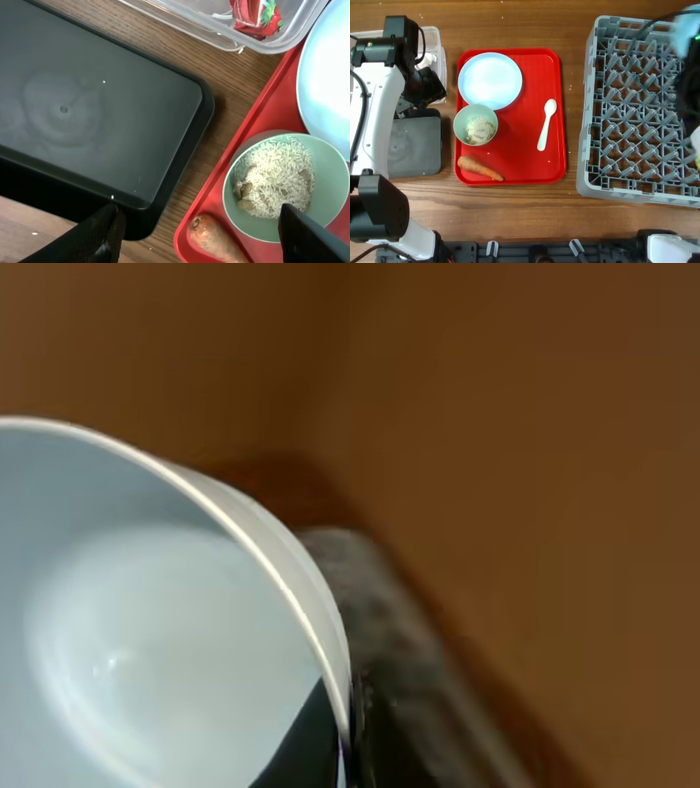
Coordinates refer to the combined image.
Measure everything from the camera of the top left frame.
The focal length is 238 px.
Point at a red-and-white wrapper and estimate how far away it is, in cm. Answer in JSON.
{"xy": [254, 13], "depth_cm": 15.3}
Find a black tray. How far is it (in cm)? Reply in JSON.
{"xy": [63, 109], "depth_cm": 24.2}
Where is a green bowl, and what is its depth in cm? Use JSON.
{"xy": [287, 182], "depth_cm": 24.9}
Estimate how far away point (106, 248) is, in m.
0.081
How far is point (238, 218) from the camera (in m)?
0.249
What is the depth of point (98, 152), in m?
0.258
